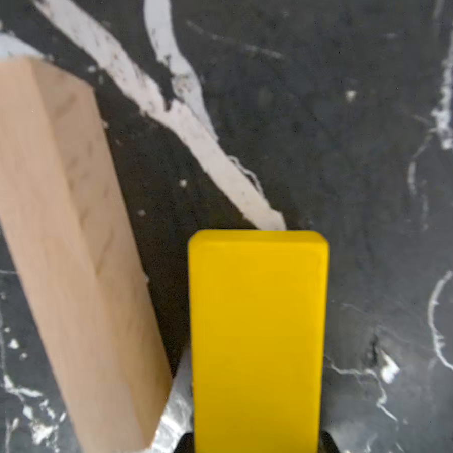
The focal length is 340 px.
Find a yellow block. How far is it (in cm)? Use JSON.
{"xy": [258, 274], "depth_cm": 6.8}
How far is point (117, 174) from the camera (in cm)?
8.6
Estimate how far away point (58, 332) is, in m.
0.066
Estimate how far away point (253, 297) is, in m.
0.069
